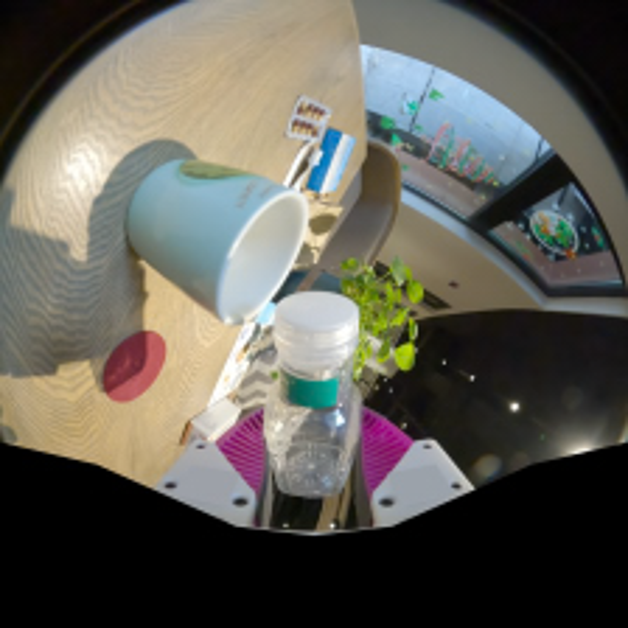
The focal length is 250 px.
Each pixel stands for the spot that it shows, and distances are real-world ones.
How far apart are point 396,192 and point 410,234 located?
86.2cm

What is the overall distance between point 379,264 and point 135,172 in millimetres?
4399

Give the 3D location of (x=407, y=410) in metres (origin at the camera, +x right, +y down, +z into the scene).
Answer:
(1.834, 1.914, 4.306)

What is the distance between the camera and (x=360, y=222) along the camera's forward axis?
1.396 metres

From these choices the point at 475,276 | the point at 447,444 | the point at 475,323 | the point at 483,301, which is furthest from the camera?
the point at 475,323

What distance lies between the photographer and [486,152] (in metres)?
0.738

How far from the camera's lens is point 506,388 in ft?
7.200

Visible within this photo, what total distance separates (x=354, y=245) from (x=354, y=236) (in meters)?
0.052

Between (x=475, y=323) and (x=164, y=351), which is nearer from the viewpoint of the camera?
(x=164, y=351)

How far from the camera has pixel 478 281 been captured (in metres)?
2.007

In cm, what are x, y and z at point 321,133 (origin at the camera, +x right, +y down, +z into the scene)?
(0.9, -24.2, 26.4)

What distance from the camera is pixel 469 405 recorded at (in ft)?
9.076

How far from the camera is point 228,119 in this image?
0.445 feet

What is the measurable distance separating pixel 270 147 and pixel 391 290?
33.4 centimetres

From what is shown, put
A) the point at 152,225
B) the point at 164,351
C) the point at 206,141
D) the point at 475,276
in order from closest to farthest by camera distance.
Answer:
the point at 152,225 → the point at 206,141 → the point at 164,351 → the point at 475,276

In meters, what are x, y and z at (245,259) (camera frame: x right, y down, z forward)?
(-0.050, -0.039, 0.171)

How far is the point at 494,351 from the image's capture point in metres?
2.586

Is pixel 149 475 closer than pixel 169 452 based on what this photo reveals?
Yes

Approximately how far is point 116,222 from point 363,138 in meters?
0.508

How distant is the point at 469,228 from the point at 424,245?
1.963ft

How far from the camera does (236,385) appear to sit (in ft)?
1.899

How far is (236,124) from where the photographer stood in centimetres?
14.8

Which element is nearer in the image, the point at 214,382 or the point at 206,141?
the point at 206,141
